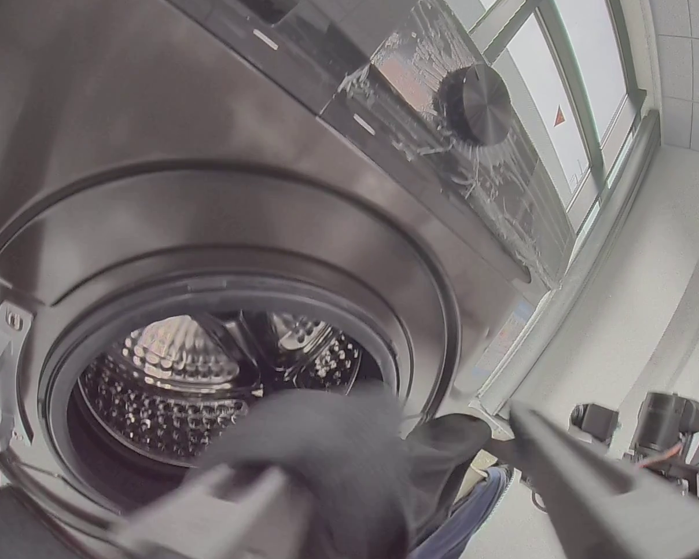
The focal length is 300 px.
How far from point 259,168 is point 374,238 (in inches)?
3.60

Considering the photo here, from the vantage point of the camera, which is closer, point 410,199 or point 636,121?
point 410,199

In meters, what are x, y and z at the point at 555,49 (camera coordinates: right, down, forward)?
(0.946, -1.119, 0.965)

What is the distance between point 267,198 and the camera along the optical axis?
168mm

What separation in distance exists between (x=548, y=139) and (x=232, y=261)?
176.2cm

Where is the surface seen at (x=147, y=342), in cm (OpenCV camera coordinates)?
(-33.9, 10.9, 46.8)

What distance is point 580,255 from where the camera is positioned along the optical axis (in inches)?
68.55

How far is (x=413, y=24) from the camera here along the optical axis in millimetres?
136

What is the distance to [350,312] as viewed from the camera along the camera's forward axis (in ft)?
0.75

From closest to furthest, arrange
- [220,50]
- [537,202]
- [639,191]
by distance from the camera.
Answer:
1. [220,50]
2. [537,202]
3. [639,191]

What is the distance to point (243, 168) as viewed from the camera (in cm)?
15.3

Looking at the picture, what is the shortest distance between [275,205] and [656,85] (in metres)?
2.84

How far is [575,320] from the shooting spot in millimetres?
1833

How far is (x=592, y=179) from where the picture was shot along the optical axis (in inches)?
62.82

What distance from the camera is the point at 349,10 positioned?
0.12 meters

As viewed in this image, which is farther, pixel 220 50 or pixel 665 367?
pixel 665 367

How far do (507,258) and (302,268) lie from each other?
0.20 metres

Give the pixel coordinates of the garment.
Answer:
(360, 490)
